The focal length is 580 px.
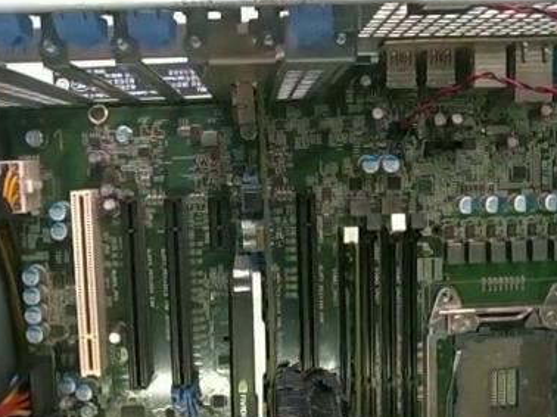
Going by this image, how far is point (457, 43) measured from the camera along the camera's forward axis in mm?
242

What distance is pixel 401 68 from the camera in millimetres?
257

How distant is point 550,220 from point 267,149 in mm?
141

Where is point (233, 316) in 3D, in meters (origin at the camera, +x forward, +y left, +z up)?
(0.209, 0.016, -0.039)

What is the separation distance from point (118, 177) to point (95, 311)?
0.206 feet

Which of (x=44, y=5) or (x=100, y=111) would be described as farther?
(x=100, y=111)

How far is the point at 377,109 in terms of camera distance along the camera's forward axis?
0.263 meters

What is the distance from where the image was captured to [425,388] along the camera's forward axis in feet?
0.932

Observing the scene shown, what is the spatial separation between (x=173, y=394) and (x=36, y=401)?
0.200ft

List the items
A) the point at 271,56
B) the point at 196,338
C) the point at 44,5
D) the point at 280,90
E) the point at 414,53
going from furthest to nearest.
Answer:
the point at 196,338, the point at 414,53, the point at 280,90, the point at 271,56, the point at 44,5

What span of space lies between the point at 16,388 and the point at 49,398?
22mm

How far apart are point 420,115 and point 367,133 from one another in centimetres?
2.6

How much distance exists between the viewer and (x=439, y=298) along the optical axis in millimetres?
282

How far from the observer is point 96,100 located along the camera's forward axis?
25.5 centimetres

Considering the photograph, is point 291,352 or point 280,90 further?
point 291,352

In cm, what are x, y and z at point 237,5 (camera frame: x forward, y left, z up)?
(12.4, 0.9, 4.3)

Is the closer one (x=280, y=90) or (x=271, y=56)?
(x=271, y=56)

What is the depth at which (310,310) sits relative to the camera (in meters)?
0.278

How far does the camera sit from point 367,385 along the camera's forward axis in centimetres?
28.2

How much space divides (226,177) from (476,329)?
0.466 feet

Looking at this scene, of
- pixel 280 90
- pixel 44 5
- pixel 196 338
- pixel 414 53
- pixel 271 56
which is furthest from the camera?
pixel 196 338

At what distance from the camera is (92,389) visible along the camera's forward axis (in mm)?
276

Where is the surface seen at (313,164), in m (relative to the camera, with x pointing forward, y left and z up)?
(0.275, -0.016, 0.021)
